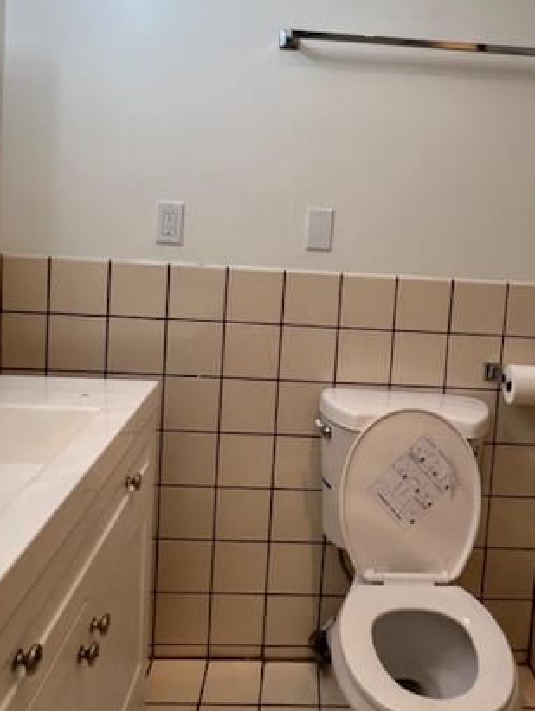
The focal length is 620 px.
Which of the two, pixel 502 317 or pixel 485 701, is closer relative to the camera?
pixel 485 701

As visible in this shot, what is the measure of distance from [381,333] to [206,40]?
901 mm

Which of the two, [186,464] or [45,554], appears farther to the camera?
[186,464]

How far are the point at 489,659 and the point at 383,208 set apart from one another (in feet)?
3.46

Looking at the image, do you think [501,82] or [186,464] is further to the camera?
[186,464]

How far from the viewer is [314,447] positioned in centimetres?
177

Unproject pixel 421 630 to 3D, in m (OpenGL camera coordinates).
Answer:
(0.38, -0.63, -1.56)

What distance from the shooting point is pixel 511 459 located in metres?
1.75

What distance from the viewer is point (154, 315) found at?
1.70 m

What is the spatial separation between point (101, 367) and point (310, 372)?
0.56 meters

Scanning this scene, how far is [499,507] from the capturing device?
1.79 metres

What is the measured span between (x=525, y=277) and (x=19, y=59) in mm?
1452

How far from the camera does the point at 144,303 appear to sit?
5.57ft

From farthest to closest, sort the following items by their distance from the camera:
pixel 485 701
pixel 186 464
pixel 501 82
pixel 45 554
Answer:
pixel 186 464
pixel 501 82
pixel 485 701
pixel 45 554

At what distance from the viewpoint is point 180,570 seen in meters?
1.89

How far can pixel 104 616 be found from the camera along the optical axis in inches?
48.4

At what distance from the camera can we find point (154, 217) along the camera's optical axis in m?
1.64

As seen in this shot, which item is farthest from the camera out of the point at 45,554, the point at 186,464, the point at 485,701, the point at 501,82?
the point at 186,464

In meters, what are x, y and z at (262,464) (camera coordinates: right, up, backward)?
(0.00, -0.28, -1.79)

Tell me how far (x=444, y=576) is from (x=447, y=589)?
0.12ft

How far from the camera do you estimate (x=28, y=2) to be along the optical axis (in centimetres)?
152

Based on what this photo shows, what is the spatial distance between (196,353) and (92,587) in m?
0.70

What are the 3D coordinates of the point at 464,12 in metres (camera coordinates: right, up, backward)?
(0.52, 0.91, -1.47)
